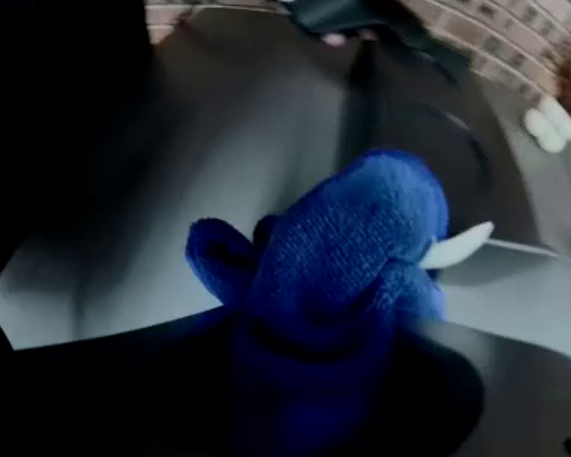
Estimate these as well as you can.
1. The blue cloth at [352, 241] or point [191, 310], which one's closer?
The blue cloth at [352, 241]
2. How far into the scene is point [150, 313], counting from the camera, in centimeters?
13.9 centimeters
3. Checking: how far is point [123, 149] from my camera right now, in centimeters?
17.8 centimeters
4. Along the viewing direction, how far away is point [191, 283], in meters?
0.149 meters
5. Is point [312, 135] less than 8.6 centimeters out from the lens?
Nope
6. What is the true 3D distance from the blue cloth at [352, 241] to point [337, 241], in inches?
0.2 inches
